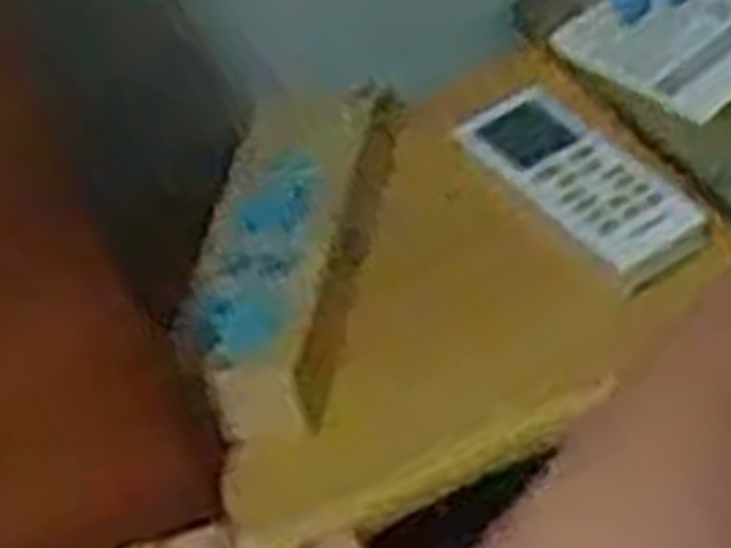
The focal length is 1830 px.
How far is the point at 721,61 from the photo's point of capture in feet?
2.683

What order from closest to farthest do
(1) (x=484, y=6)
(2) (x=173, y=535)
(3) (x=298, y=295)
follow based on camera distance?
(2) (x=173, y=535) < (3) (x=298, y=295) < (1) (x=484, y=6)

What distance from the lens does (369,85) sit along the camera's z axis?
779 mm

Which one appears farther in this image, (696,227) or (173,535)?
(696,227)

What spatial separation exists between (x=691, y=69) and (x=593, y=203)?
116 millimetres

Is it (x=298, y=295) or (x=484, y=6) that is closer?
(x=298, y=295)

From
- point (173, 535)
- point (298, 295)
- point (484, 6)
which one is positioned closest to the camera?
point (173, 535)

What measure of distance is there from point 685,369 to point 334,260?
36.6 cm

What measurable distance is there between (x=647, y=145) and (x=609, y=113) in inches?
1.07

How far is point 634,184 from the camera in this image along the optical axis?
0.740 metres

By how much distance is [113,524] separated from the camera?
25.35 inches

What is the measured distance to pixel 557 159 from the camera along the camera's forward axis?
750 mm

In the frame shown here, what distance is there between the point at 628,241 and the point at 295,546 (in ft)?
0.599

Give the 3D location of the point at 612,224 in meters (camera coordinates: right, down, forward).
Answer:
(0.099, -0.020, 0.729)

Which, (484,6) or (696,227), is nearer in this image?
(696,227)

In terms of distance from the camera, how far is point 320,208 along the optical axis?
0.733 meters

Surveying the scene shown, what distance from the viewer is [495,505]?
681 millimetres

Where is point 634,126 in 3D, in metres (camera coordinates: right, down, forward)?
(0.116, -0.064, 0.782)

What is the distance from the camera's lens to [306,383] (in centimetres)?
68.6

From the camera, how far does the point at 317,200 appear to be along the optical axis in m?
0.737

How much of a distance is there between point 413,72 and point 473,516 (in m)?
0.213

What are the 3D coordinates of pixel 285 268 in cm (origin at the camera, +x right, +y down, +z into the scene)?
(-3.1, -0.2, 71.8)

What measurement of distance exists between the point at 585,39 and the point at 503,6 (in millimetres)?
48
